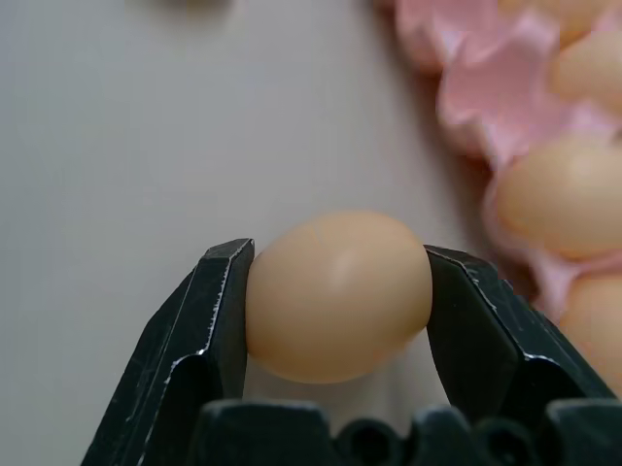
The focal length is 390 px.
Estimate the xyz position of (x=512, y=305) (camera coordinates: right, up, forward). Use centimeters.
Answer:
(3.6, -1.3, 6.7)

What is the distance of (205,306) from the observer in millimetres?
67

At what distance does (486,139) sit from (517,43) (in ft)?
0.16

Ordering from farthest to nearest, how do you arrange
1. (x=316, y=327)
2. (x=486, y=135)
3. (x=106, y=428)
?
(x=486, y=135)
(x=316, y=327)
(x=106, y=428)

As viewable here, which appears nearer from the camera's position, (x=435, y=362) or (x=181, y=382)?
(x=181, y=382)

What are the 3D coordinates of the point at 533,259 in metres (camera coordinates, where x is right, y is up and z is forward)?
(0.072, -0.009, 0.122)

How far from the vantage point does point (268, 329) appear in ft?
0.26

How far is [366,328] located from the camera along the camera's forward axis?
7.8 cm

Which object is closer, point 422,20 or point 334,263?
point 334,263

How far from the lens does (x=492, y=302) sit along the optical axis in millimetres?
68

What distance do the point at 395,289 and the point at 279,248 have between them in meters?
0.03

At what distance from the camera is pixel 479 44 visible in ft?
0.51

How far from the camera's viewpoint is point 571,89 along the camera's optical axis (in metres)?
0.14

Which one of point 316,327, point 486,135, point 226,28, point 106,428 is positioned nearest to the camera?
point 106,428

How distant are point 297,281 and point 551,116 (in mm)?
125

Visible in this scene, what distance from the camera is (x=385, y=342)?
8.1cm

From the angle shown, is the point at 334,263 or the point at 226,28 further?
the point at 226,28

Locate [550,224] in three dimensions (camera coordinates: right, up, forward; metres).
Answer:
(0.072, 0.002, 0.112)

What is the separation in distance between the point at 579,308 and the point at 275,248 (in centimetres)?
9.0

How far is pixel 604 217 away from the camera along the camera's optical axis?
0.355 ft

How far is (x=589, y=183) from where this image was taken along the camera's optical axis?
108mm

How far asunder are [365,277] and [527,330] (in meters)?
0.03

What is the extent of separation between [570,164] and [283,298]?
0.305 ft
